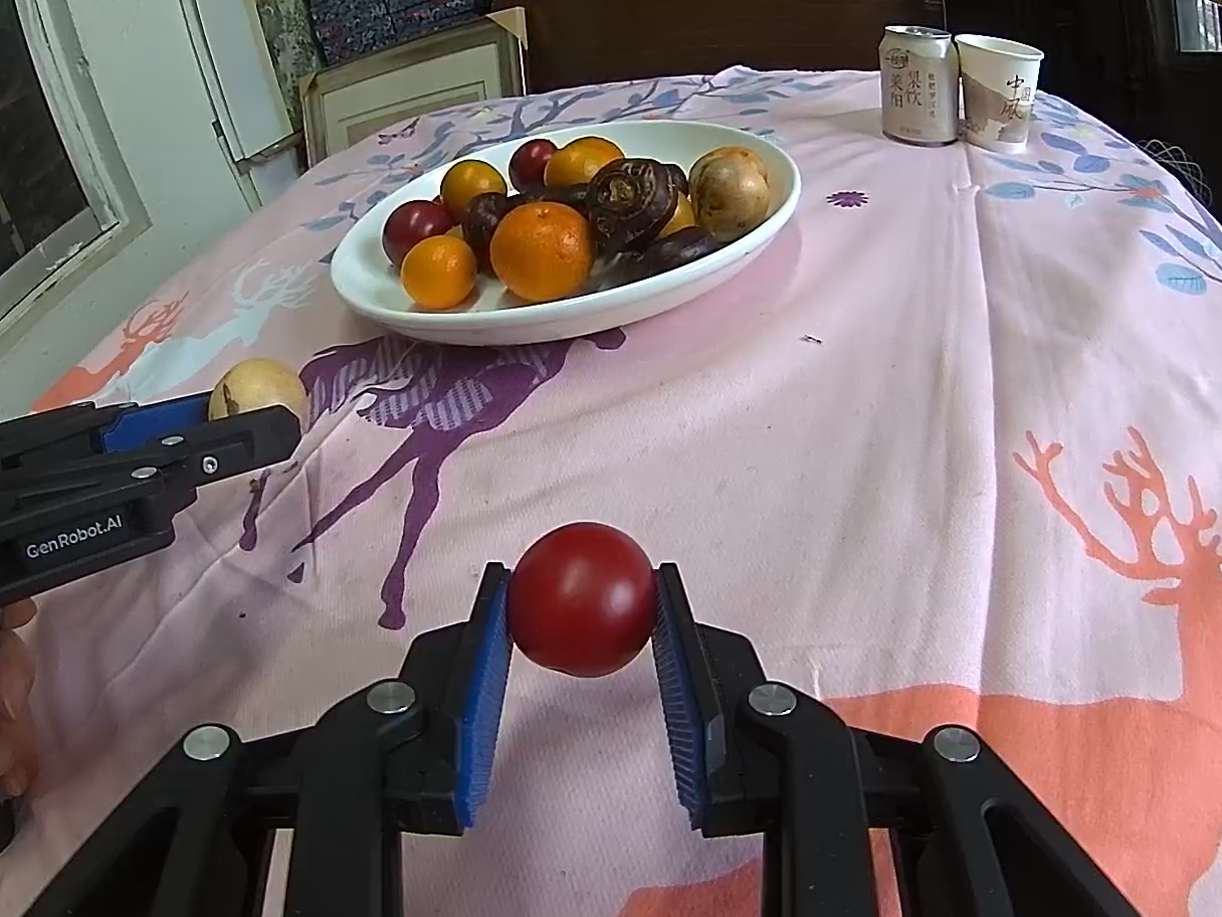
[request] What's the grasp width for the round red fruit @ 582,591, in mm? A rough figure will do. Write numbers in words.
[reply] Twenty-seven millimetres.
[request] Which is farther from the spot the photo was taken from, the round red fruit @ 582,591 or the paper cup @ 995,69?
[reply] The paper cup.
